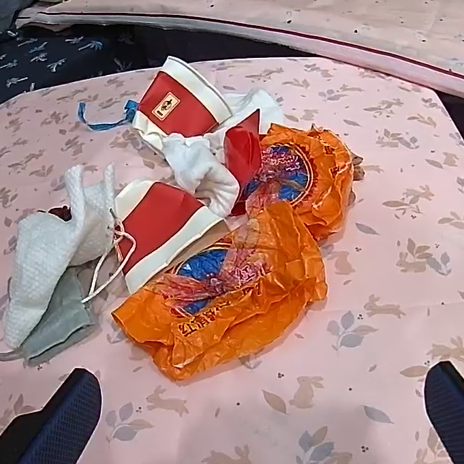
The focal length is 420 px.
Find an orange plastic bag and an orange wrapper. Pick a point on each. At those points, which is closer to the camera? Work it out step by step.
Orange plastic bag: at (229, 298), depth ≈ 28.9 cm
Orange wrapper: at (305, 169), depth ≈ 35.2 cm
Compare the depths: 28.9 < 35.2
Closer to the camera: orange plastic bag
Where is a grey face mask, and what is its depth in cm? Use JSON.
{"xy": [67, 320], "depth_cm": 27.9}
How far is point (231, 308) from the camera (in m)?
0.28
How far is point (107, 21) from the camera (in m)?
0.70
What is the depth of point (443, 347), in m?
0.27
